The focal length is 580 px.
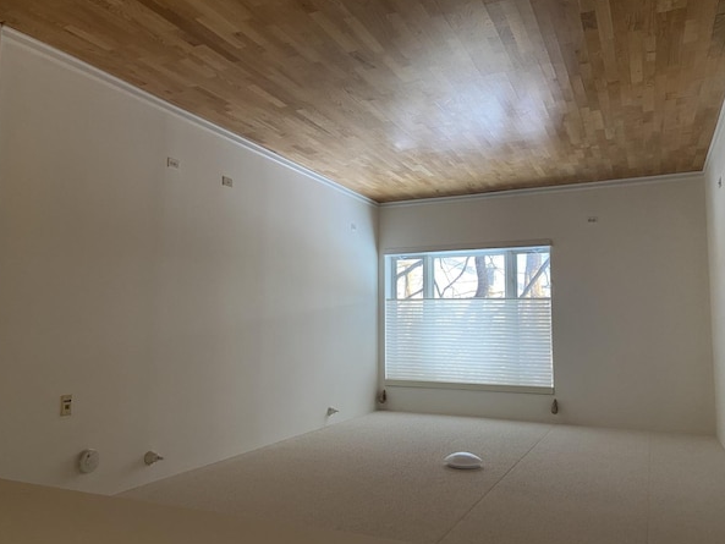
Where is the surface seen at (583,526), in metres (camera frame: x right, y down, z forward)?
(1.15, 1.33, 2.98)

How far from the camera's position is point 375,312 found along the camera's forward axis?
7.22 m

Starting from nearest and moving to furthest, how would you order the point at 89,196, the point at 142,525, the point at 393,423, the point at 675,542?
1. the point at 142,525
2. the point at 675,542
3. the point at 89,196
4. the point at 393,423

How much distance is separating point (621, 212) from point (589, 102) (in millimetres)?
2578

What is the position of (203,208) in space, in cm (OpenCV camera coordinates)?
(-121, -49, 443)

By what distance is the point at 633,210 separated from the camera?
6125 millimetres

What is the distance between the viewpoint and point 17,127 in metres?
3.13

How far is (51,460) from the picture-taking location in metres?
3.19

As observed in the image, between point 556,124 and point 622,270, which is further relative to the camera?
point 622,270

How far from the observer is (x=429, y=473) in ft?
13.2

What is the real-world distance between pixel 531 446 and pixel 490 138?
264 centimetres

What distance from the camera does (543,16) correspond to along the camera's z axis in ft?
9.39

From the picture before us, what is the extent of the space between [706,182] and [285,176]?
417cm

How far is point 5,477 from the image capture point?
2956 millimetres

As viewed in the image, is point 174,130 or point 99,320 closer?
point 99,320

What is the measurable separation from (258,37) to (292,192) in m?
2.48

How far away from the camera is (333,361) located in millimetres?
6117

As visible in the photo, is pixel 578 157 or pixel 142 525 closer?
pixel 142 525

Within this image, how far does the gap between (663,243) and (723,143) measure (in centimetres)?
186

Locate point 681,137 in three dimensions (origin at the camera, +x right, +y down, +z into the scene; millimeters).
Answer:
(2643, -1114, 4734)

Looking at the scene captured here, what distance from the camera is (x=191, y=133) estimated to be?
433cm

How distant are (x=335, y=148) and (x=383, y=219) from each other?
242 cm

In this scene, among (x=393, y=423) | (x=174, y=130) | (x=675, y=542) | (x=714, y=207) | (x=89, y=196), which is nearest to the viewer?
(x=675, y=542)
